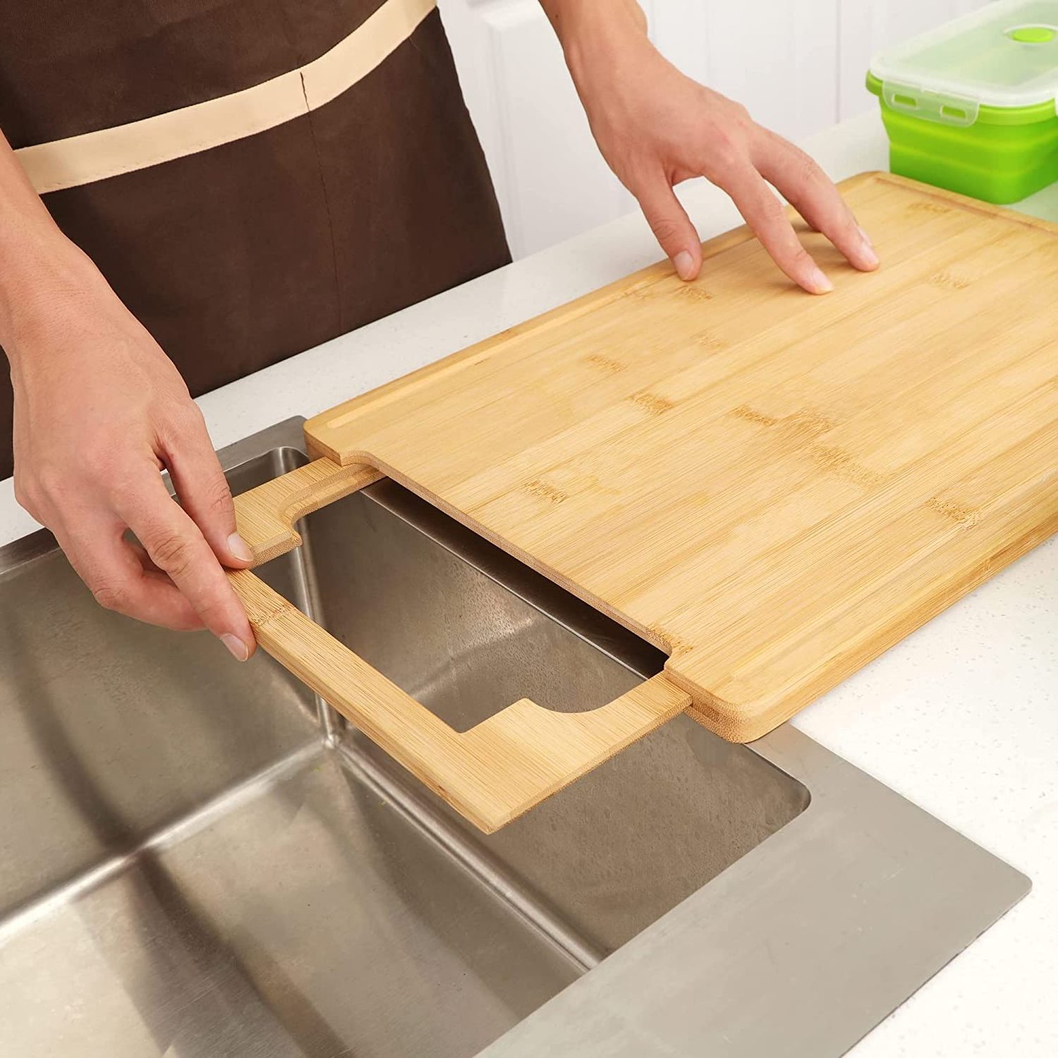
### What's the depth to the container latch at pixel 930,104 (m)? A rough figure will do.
1.3 m from the camera.

